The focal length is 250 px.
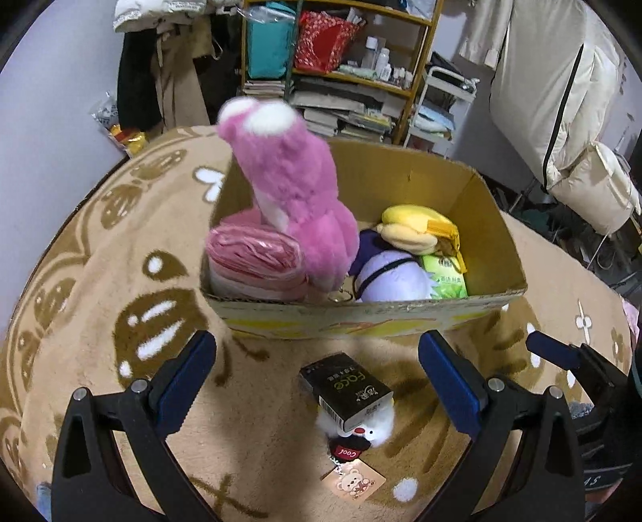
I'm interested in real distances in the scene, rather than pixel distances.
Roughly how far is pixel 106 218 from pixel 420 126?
0.998 m

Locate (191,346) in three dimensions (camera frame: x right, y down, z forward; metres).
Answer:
(-0.051, 0.034, 0.087)

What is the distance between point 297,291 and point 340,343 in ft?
0.417

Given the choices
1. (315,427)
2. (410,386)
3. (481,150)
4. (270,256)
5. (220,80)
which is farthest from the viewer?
(481,150)

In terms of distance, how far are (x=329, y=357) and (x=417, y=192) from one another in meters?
0.193

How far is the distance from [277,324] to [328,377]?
0.059 meters

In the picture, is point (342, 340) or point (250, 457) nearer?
point (250, 457)

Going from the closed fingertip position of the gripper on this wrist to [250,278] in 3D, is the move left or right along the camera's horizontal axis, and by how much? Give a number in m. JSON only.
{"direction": "left", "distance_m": 0.028}

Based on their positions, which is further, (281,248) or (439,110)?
(439,110)

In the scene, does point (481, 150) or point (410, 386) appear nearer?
point (410, 386)

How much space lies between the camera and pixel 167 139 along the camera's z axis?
40.6cm

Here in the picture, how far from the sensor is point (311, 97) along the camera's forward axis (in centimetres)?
85.5

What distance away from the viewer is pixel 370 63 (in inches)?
28.75

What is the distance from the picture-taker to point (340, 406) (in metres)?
0.147

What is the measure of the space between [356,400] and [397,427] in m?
0.081

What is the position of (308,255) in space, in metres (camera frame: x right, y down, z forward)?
(-0.004, -0.003, 0.113)

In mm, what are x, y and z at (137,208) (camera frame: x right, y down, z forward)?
(-254, -76, 274)

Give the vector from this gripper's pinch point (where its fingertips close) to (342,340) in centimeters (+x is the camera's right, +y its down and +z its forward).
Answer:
(2.4, 3.8, 9.3)

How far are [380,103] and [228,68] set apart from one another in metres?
0.682

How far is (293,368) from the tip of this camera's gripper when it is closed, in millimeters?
96

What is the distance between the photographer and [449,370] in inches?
2.99

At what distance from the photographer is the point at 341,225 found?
12.5 cm

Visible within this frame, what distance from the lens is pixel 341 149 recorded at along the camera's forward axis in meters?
0.203

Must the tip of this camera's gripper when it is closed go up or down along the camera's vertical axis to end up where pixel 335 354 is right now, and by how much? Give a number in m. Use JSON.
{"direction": "down", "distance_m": 0.046}

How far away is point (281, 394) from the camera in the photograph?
19.0 cm

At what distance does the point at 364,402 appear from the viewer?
0.148 m

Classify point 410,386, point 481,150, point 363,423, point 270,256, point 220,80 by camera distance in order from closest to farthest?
1. point 270,256
2. point 363,423
3. point 410,386
4. point 220,80
5. point 481,150
